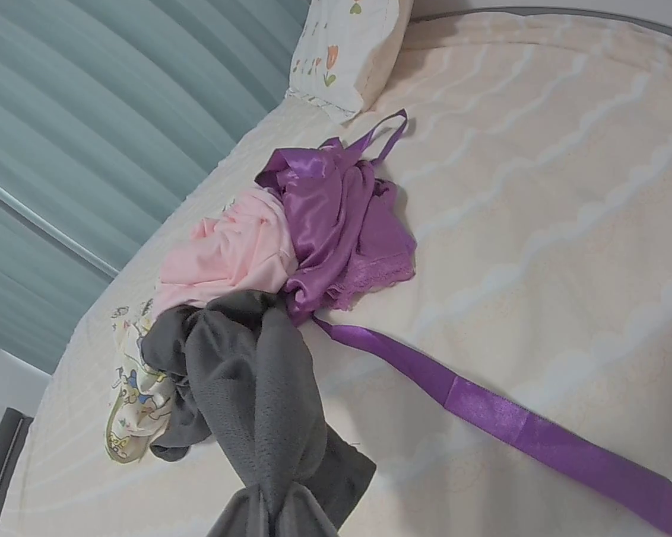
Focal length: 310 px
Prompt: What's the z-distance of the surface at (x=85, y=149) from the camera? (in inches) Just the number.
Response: 46.1

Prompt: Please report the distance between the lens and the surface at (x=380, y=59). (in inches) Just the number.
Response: 19.1

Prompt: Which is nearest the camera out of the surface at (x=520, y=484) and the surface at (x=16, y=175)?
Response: surface at (x=520, y=484)

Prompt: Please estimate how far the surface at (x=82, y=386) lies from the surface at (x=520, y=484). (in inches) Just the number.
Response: 36.5

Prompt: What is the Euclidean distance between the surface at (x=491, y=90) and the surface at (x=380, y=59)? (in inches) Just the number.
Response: 8.8

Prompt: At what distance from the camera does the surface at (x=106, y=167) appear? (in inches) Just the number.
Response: 49.5

